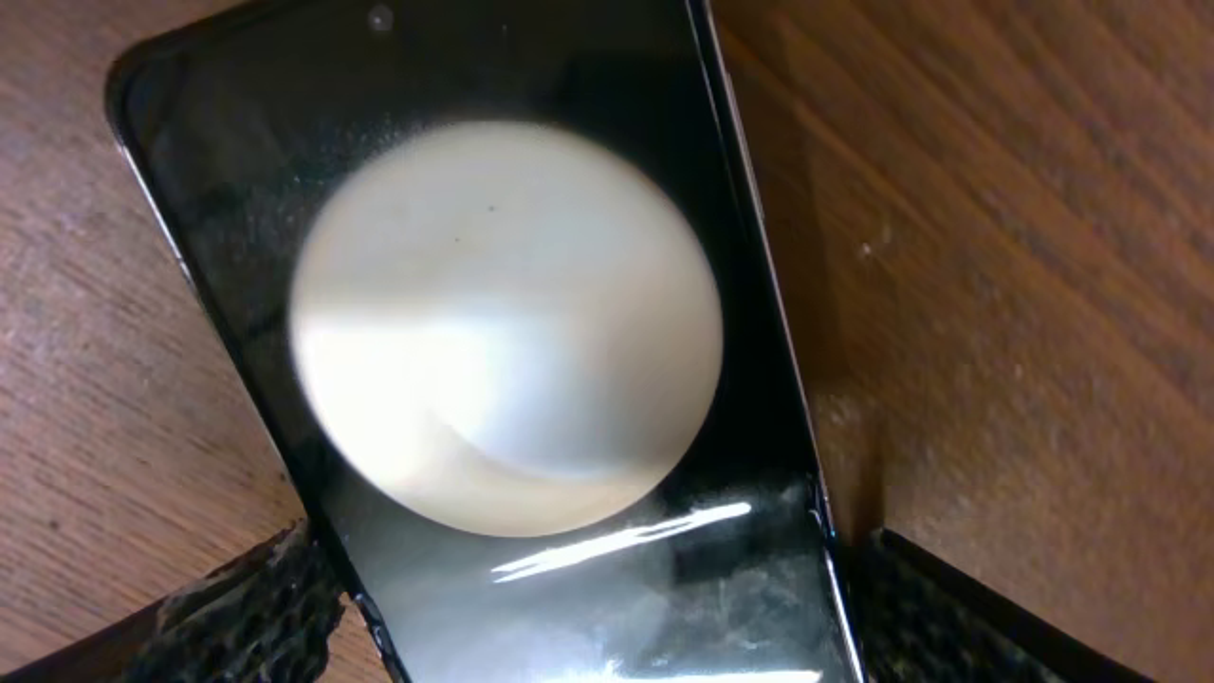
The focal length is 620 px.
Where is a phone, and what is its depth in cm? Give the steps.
Pixel: (685, 590)
Edge pixels: (259, 409), (777, 291)
Size in pixels = sqrt((777 - 259)**2 + (409 - 291)**2) = 531 px
Physical size ~ 7.3 cm
Distance from the camera = focal length * physical size / size in pixels = 620 * 7.3 / 531 = 8.5 cm
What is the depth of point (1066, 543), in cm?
9.4
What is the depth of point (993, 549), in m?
0.10
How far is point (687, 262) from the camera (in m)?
0.08
